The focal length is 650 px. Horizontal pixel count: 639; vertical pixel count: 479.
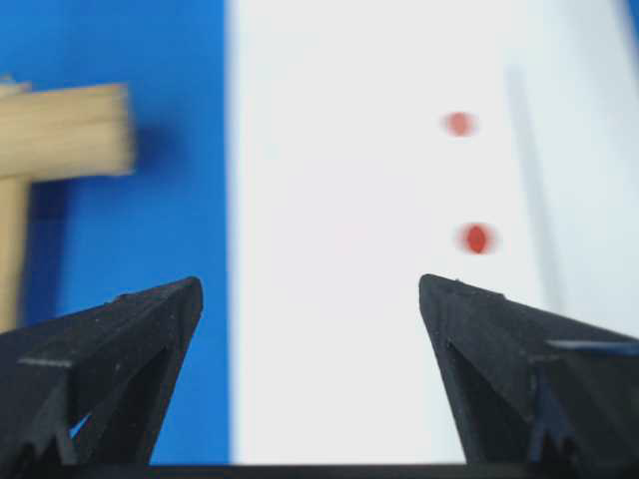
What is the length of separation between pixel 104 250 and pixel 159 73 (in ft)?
0.319

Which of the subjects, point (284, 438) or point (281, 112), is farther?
point (281, 112)

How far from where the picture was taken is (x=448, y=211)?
12.10 inches

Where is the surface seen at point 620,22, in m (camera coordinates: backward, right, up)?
(-0.350, 0.165, 0.122)

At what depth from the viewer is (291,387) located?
11.06 inches

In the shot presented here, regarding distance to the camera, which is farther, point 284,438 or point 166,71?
point 166,71

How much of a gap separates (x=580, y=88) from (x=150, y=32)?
22.5 centimetres

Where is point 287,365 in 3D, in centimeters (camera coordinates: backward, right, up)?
(-28.4, -1.2, -5.1)

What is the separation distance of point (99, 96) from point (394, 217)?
150mm

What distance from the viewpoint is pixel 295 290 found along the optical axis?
29.5cm

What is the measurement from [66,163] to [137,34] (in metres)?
0.087

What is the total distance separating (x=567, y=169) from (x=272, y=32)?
6.53 inches

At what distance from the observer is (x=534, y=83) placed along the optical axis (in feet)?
1.096

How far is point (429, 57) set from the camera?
0.336 m

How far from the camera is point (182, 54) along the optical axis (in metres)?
0.334

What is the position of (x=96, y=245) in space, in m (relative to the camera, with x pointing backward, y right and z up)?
(-0.300, -0.101, 0.001)

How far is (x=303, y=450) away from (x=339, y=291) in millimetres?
71

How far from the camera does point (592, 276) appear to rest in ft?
0.982

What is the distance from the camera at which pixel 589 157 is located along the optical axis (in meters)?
0.321

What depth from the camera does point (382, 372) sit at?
0.931 feet
